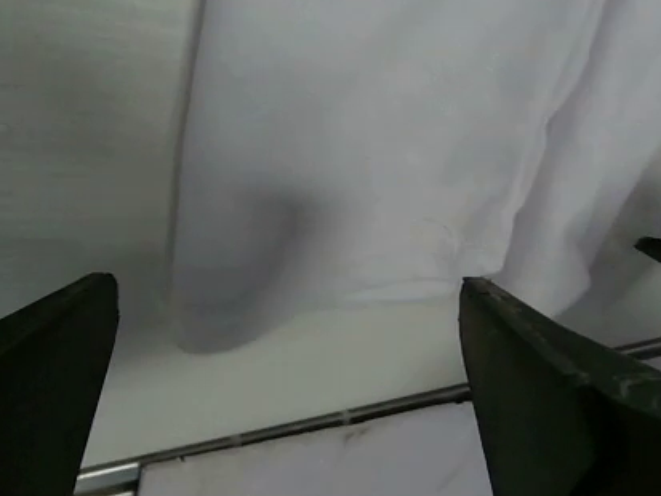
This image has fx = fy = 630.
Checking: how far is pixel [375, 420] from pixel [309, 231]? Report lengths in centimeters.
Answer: 12.9 centimeters
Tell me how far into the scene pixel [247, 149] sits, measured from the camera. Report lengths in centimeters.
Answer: 16.8 centimeters
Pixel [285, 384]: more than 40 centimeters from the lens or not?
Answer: nope
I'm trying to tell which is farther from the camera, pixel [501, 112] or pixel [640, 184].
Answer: pixel [640, 184]
